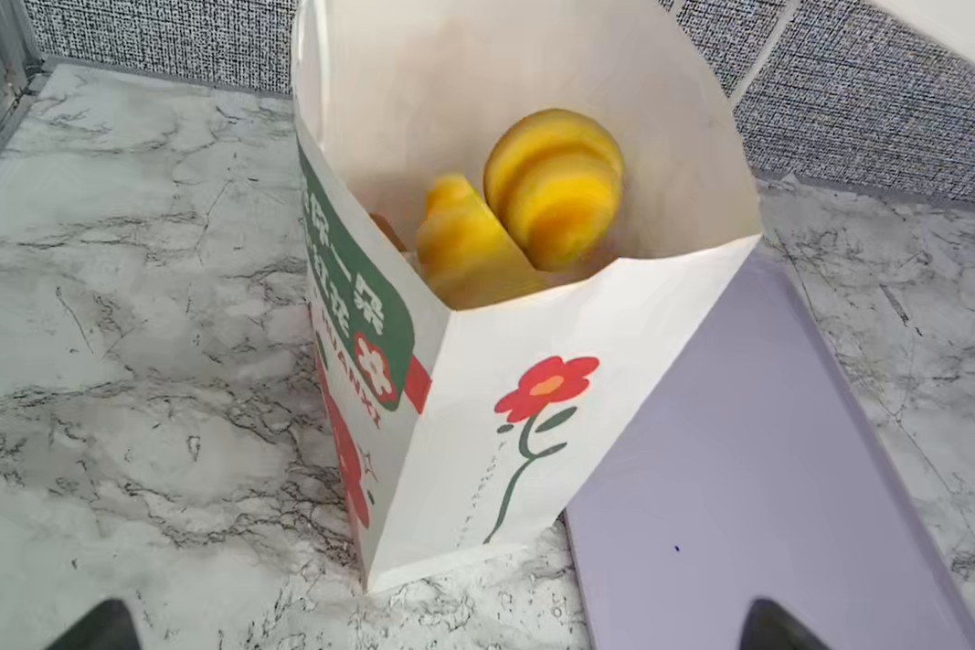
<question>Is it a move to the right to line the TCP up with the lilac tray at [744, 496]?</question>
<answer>yep</answer>
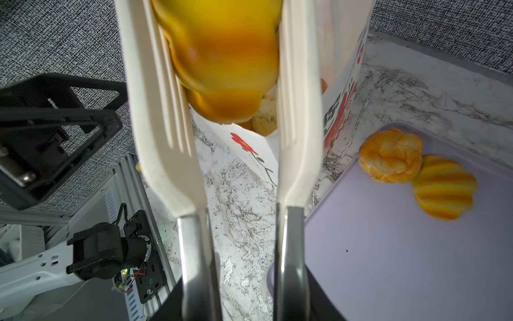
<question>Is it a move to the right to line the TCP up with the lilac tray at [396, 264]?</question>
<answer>yep</answer>
